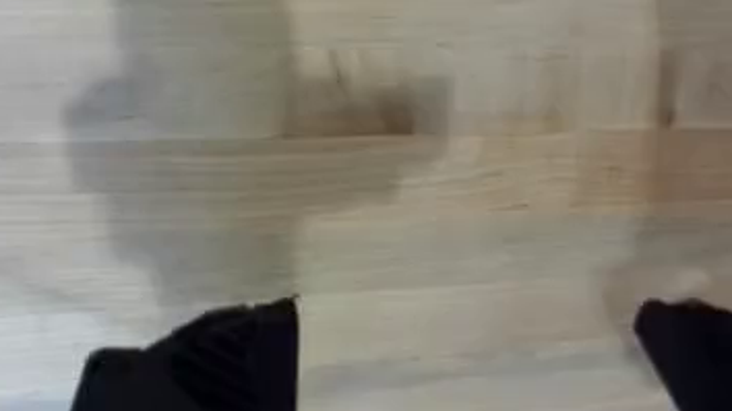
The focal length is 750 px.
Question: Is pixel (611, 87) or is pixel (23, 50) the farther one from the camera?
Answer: Pixel (611, 87).

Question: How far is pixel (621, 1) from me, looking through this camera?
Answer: 0.436 m.

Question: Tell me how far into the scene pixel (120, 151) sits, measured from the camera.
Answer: 0.371 m.

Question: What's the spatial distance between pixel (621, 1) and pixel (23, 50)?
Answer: 0.314 m.

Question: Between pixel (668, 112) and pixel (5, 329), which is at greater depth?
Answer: Pixel (668, 112).

